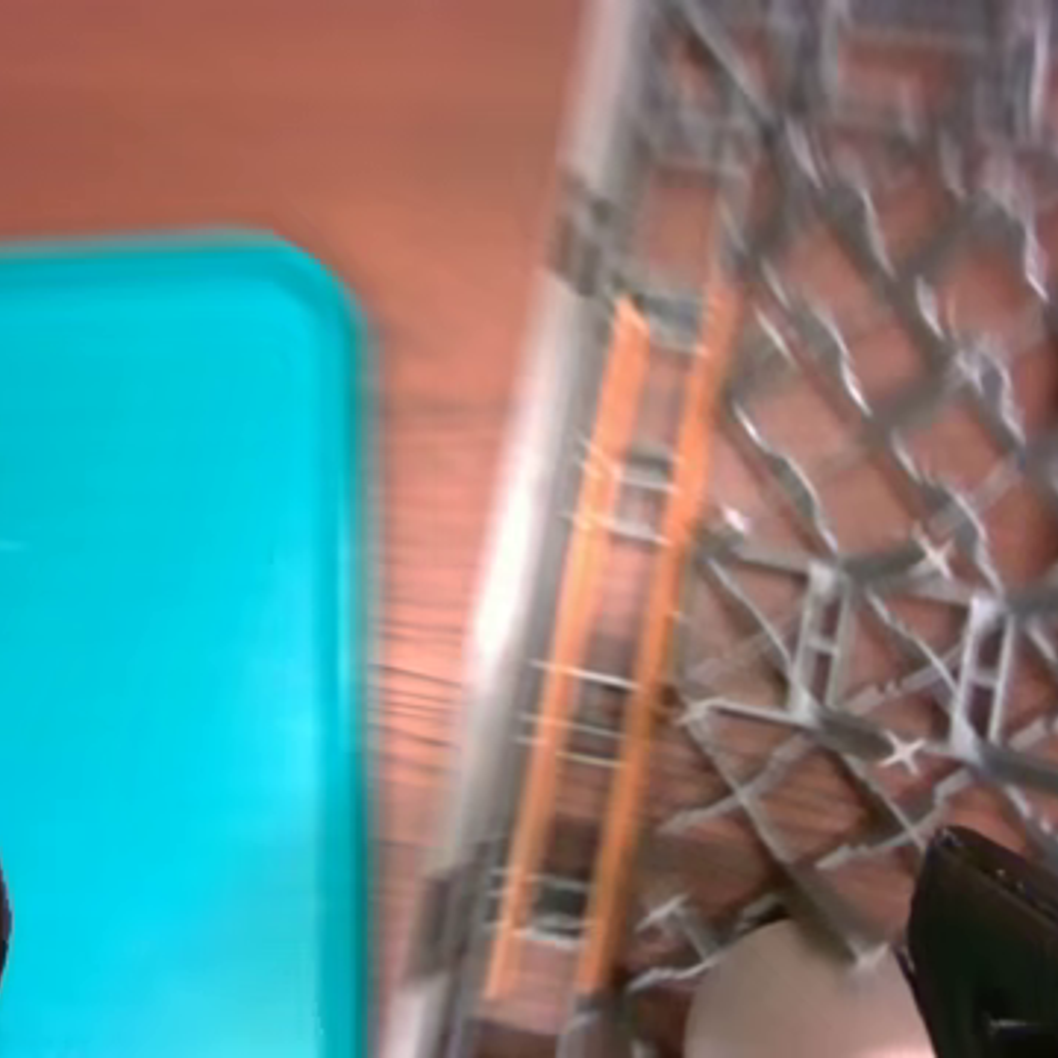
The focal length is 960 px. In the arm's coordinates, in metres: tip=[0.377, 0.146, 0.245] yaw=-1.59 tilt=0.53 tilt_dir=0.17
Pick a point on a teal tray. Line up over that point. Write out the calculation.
Teal tray: at (119, 700)
Where the gripper would land: (529, 696)
Error right in the image ≈ -0.159 m
Error up in the image ≈ -0.008 m
Image right, in the arm's axes = (cos(yaw), sin(yaw)) = (cos(-1.59), sin(-1.59)) = (-0.019, -1.000)
Image up, in the arm's axes = (-sin(yaw), cos(yaw)) = (1.000, -0.019)
Move = error right × image right + error up × image up = -0.159 × (-0.019, -1.000) + (-0.008) × (1.000, -0.019) = (-0.005, 0.159) m
New position = tip + move = (0.377, 0.146) + (-0.005, 0.159) = (0.372, 0.305) m
Distance to move = √((-0.005)² + 0.159²) = 0.159 m
Already lined up (within 0.02 m)? 0.159 ≥ 0.02, so no
